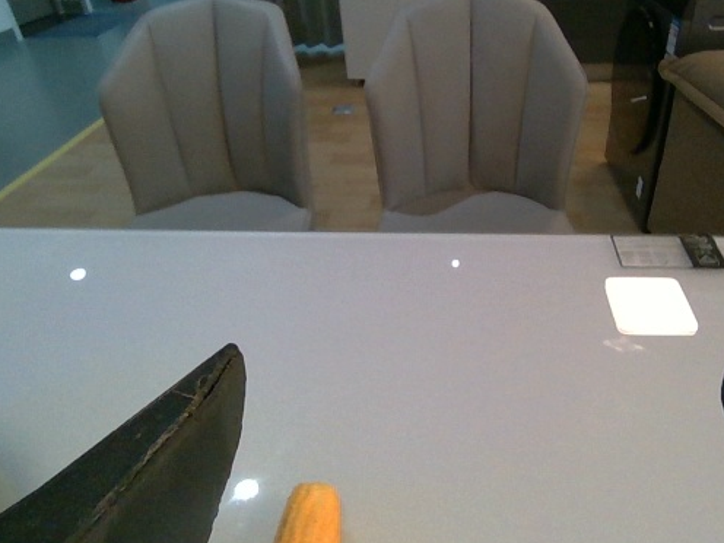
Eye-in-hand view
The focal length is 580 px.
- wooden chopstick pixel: Not visible
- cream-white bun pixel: Not in the image
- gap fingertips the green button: Can't see any green button
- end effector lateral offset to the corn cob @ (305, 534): Left: 9.2 cm
